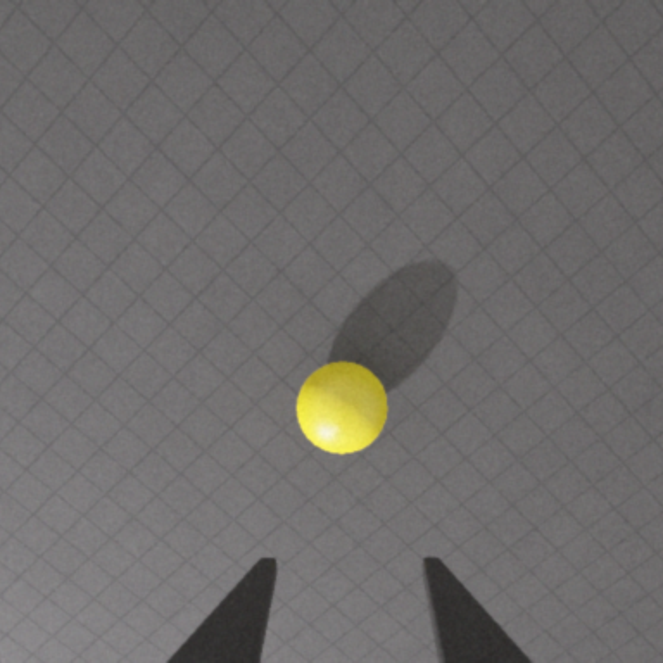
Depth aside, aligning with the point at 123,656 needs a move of one hundred forty millimetres to the left and two hundred millimetres down.
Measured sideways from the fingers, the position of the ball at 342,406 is four millimetres to the left.
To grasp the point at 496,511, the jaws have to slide right.
